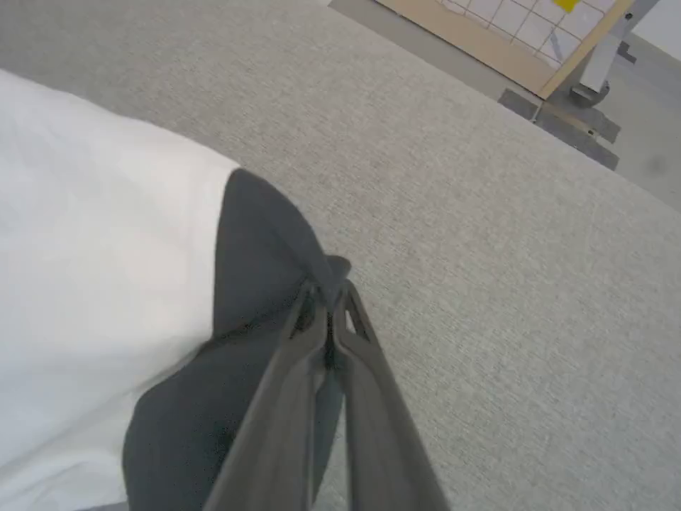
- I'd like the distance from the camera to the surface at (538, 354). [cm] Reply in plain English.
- Seen from the camera, the surface at (538, 354) lies at a depth of 19.9cm.
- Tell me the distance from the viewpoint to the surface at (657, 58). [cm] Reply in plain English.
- Relative to the camera, the surface at (657, 58) sits at a depth of 73.0cm.
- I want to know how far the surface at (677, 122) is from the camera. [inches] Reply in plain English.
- The range from the camera to the surface at (677, 122) is 32.0in.
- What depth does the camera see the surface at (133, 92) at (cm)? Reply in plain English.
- In this image, the depth of the surface at (133, 92) is roughly 20.1cm.
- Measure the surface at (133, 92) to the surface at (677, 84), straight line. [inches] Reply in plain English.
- The surface at (133, 92) and the surface at (677, 84) are 40.8in apart.
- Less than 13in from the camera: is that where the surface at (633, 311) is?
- Yep.
